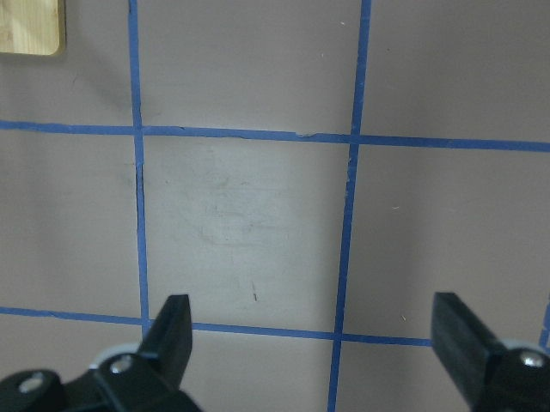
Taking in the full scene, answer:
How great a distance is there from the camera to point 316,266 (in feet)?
1.535

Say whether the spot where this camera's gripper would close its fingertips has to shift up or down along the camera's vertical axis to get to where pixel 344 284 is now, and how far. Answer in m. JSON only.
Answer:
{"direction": "down", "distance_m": 0.055}

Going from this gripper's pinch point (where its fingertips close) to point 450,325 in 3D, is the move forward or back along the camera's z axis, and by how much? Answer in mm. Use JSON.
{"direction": "back", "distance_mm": 31}

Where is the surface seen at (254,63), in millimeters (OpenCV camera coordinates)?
(-28, -148, 421)

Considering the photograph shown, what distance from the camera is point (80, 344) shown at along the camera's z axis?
0.515m

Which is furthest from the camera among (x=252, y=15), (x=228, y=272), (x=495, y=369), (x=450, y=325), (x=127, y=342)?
(x=127, y=342)

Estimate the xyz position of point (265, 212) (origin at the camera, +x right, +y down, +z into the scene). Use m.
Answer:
(-0.019, 0.009, 0.457)

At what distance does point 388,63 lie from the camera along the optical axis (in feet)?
1.350

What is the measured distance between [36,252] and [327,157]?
37.0 centimetres

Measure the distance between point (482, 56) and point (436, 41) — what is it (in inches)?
1.93

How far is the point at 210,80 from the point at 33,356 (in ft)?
1.400

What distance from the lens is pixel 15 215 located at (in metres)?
0.479

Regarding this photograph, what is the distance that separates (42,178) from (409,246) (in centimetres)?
43.0

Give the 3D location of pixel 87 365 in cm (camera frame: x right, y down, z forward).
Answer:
(-25.3, 20.9, 52.1)

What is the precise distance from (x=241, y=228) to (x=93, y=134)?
0.197 metres

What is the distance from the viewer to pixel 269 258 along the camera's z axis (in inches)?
18.49

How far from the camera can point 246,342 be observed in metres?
0.497

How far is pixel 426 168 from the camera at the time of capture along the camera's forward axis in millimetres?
433

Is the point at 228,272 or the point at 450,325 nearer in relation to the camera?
the point at 450,325

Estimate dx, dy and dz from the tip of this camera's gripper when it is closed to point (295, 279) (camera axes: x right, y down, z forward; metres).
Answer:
(0.004, 0.049, 0.314)

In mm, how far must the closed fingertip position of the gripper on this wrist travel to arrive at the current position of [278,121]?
303

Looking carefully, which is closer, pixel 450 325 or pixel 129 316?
pixel 450 325

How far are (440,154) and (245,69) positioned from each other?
225 millimetres

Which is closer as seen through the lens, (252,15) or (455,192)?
(252,15)

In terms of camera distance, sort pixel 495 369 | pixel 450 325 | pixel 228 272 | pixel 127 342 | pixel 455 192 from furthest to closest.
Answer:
1. pixel 127 342
2. pixel 228 272
3. pixel 455 192
4. pixel 450 325
5. pixel 495 369

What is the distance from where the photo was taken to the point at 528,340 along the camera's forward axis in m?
0.470

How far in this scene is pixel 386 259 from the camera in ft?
1.508
